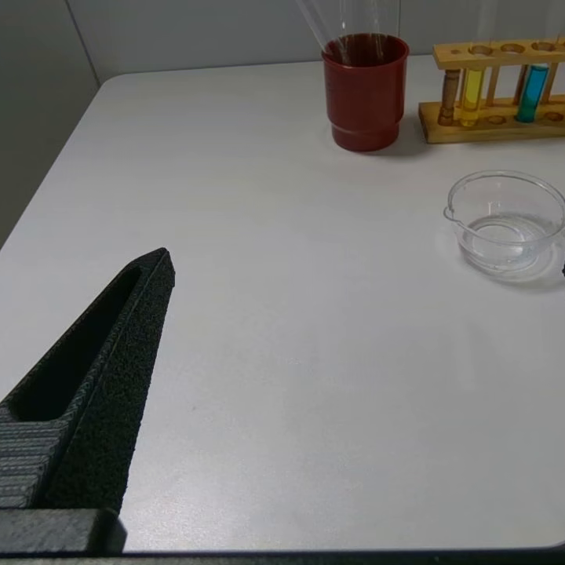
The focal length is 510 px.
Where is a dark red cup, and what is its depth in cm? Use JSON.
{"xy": [360, 87], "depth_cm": 46.1}
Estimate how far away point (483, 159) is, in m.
0.484
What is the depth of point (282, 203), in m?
0.456
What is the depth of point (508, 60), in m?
0.449
